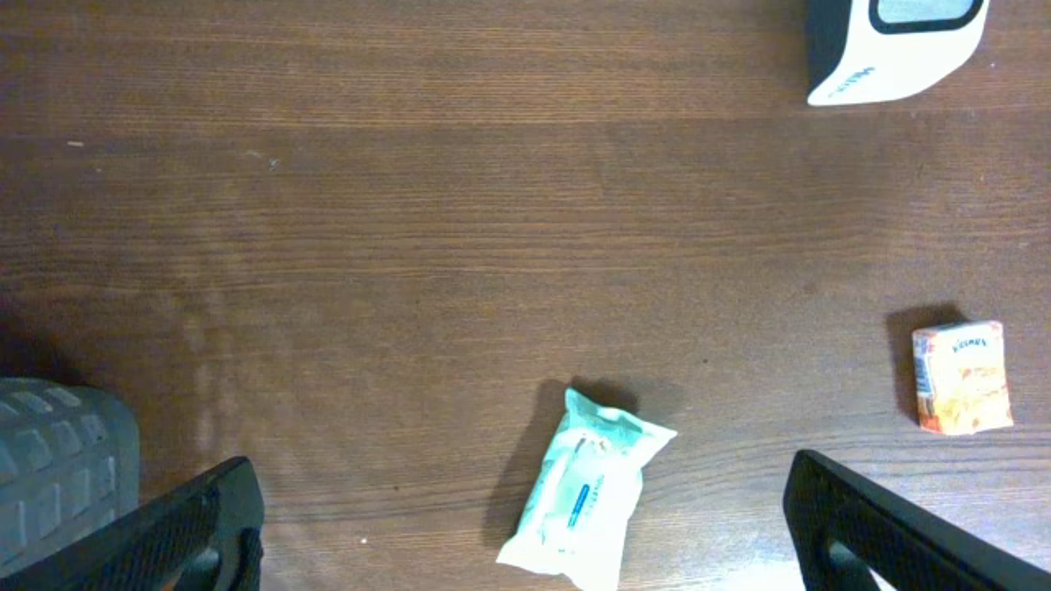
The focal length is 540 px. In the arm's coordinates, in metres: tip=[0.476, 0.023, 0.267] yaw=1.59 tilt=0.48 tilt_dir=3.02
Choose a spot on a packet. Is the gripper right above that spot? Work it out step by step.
Packet: at (567, 542)
Spot straight below the gripper: (495, 350)
Gap right in the picture ≈ 0.049 m
Gap up in the picture ≈ -0.123 m
Picture right, in the arm's axes = (cos(yaw), sin(yaw)) = (cos(1.59), sin(1.59)) = (-0.019, 1.000)
Picture up, in the arm's axes = (-sin(yaw), cos(yaw)) = (-1.000, -0.019)
Move = gap right * picture right + gap up * picture up = 0.049 * (-0.019, 1.000) + (-0.123) * (-1.000, -0.019) = (0.122, 0.051) m
Goal = tip + move = (0.476, 0.023) + (0.122, 0.051) = (0.598, 0.074) m
Distance to move = sqrt(0.122^2 + 0.051^2) = 0.132 m
Lined up (within 0.02 m)? 0.132 >= 0.02, so no
